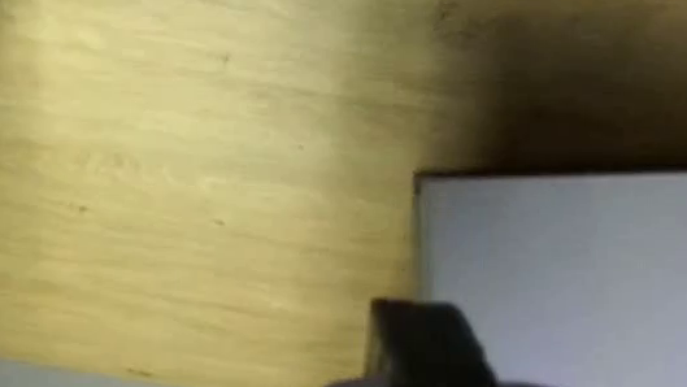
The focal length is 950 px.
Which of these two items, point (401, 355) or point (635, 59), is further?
point (635, 59)

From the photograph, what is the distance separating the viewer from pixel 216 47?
2.362 ft

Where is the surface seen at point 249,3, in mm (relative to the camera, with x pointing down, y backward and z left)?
(-136, -696, 69)

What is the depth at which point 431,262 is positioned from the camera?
0.68 meters

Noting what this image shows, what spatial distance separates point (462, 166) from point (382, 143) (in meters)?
0.07

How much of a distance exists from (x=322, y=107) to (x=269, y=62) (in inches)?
2.27

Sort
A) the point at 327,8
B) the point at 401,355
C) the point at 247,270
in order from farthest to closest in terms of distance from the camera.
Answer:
the point at 247,270, the point at 327,8, the point at 401,355

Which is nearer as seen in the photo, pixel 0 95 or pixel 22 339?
pixel 0 95

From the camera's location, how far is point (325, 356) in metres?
0.98

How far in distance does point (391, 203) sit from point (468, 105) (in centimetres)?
11.7

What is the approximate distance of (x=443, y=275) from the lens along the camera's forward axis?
0.66 metres

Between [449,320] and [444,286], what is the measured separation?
0.50m

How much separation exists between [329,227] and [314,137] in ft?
0.34

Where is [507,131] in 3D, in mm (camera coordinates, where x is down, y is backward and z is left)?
(-46, -773, -125)

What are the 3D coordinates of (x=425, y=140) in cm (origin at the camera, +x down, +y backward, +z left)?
(-4.1, -78.0, -6.3)

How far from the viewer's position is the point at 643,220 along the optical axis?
2.254 feet

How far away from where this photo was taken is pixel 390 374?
0.14 metres

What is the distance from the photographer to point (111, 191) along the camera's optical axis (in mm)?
825

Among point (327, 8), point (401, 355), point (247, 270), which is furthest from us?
point (247, 270)

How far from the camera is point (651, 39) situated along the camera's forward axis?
0.71 meters

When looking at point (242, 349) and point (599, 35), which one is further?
point (242, 349)

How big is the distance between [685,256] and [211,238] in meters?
0.40

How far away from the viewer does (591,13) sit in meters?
0.70
